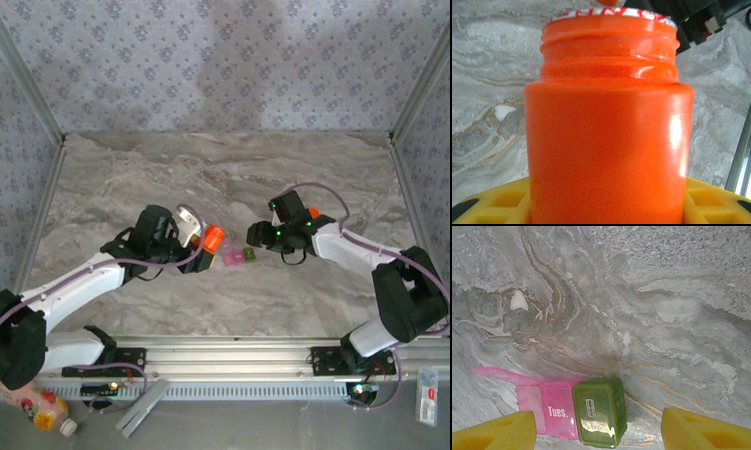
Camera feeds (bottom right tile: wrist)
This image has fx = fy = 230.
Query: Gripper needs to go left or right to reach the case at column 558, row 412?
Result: Looks like left.
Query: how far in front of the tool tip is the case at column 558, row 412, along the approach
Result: Approx. 49 mm.
